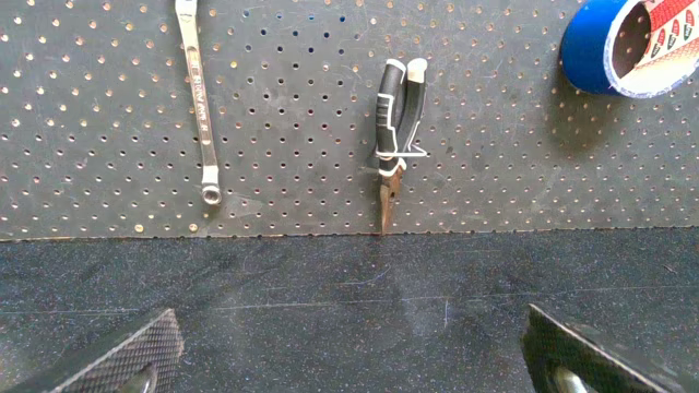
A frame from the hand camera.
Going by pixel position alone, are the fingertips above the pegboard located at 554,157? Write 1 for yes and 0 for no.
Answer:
0
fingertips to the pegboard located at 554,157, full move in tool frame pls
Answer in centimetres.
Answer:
right: 20.0 centimetres, down: 5.1 centimetres, forward: 28.6 centimetres
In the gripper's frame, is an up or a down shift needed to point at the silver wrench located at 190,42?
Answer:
up
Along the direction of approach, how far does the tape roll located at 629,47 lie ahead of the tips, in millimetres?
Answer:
288 millimetres
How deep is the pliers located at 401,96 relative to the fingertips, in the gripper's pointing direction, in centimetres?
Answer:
24.9 centimetres
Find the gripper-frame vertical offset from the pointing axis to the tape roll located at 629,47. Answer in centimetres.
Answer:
up: 5.4 centimetres
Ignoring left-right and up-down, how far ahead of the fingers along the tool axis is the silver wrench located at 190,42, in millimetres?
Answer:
215 millimetres
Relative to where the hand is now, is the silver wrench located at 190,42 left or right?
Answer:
left
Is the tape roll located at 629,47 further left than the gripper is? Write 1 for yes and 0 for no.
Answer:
0
